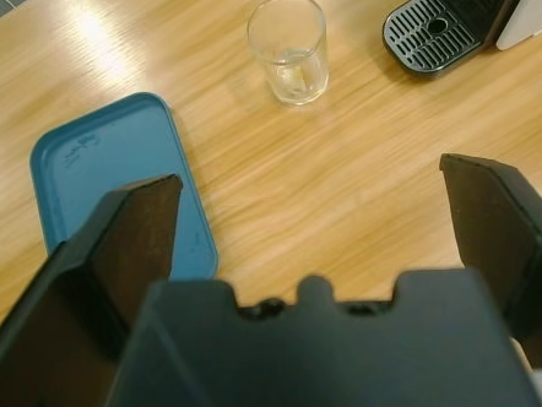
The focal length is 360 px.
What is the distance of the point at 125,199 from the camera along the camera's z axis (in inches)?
3.78

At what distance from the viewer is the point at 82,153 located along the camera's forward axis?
0.44 m

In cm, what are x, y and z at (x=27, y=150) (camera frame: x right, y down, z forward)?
(-28.4, -6.3, 45.9)

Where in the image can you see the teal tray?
[113, 185]

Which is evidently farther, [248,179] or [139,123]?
[139,123]

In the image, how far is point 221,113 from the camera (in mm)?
415

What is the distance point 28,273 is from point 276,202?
281 millimetres

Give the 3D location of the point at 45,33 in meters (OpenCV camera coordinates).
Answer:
(-0.286, -0.217, 0.493)

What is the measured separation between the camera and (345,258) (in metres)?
0.35

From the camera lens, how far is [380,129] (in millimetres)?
369

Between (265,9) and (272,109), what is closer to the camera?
(265,9)

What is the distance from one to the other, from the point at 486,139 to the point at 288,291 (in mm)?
248

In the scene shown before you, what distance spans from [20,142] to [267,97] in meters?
0.30

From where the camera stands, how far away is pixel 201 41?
1.446 ft

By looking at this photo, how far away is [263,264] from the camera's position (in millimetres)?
368

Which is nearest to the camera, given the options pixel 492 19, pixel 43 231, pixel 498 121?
pixel 492 19

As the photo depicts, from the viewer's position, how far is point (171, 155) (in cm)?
41.3

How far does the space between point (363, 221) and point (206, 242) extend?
0.16m
